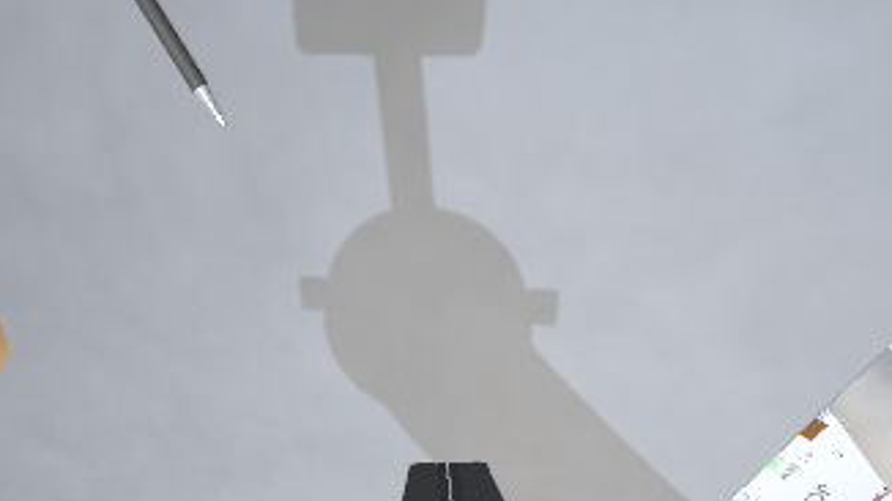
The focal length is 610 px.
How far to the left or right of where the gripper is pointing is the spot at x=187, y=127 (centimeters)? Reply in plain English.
Relative to the jaws, the side-to-side position of the spot at x=187, y=127 is 9.7 cm left.
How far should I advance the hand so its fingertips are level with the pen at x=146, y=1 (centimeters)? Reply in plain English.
The forward distance from the fingertips along the approach axis to the pen at x=146, y=1 is 14.6 cm.
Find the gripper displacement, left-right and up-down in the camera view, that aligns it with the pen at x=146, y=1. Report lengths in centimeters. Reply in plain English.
The sideways and vertical offset from the gripper's axis to the pen at x=146, y=1 is 10.5 cm left and 9.4 cm up.
